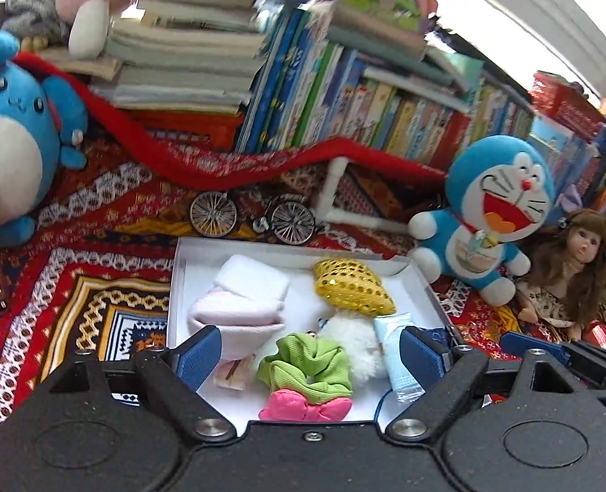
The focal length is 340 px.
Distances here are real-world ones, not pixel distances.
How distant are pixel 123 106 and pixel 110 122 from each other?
27mm

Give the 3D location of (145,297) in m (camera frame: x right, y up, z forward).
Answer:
(-0.158, -0.051, 0.308)

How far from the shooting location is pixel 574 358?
0.18 meters

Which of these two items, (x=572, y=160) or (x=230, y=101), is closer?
(x=230, y=101)

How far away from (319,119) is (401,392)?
0.39 meters

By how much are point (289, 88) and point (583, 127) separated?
0.72 metres

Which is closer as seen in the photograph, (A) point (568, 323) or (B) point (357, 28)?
(B) point (357, 28)

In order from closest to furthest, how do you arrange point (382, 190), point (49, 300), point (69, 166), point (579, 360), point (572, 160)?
point (579, 360), point (49, 300), point (69, 166), point (382, 190), point (572, 160)

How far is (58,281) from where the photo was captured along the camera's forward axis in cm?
28.4

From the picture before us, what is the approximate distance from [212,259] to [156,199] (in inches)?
5.35

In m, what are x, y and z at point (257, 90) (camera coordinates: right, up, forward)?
(-0.062, 0.206, 0.407)

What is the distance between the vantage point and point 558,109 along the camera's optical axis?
0.55 metres

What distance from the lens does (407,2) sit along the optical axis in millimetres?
427

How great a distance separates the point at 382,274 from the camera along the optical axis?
44.3cm

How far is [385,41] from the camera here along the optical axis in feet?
1.39

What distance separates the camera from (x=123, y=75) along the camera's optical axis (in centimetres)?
32.3

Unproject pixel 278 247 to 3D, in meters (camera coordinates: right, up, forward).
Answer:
(-0.028, -0.001, 0.384)

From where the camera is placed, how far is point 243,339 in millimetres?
260

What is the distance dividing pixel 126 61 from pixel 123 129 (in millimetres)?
85

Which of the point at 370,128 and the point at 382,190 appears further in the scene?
the point at 382,190

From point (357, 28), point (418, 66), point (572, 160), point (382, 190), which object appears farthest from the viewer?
point (572, 160)

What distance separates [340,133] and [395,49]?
16.2 cm

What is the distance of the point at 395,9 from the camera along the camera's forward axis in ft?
1.42
